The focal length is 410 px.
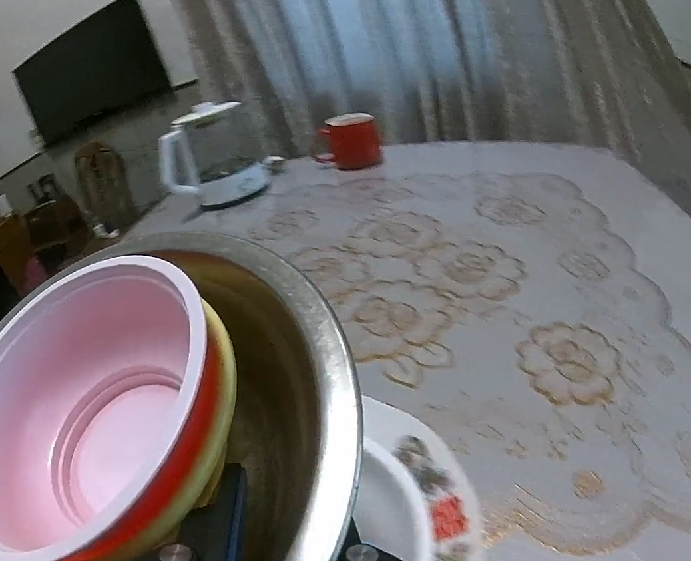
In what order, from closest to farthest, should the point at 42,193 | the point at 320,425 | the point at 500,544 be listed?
the point at 320,425, the point at 500,544, the point at 42,193

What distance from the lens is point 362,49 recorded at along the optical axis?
1.582 metres

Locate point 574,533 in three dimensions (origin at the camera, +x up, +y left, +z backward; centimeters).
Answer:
(-12.5, -13.5, -16.8)

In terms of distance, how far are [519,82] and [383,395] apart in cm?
170.5

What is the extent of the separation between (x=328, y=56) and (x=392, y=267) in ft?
5.107

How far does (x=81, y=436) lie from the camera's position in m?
0.131

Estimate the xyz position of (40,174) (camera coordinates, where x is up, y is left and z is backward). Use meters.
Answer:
(0.822, 1.922, -2.096)

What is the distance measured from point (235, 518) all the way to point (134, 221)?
2447 mm

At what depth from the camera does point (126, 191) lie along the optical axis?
2112 millimetres

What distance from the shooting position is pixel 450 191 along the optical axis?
1.854ft

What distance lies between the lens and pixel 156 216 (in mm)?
736

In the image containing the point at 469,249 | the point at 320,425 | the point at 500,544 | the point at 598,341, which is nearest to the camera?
the point at 320,425

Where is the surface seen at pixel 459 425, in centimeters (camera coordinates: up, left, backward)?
(-8.9, -7.6, -24.4)

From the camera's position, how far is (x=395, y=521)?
170mm

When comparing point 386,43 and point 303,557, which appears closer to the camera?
point 303,557

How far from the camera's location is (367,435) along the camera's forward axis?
0.204m

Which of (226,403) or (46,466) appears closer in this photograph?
(226,403)

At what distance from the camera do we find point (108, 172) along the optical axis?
202.2 centimetres

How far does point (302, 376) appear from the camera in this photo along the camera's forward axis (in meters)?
0.105

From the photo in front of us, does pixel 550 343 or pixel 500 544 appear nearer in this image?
pixel 500 544

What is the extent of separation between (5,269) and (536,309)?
3.089 metres

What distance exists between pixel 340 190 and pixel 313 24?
1351 mm

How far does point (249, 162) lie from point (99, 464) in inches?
24.43
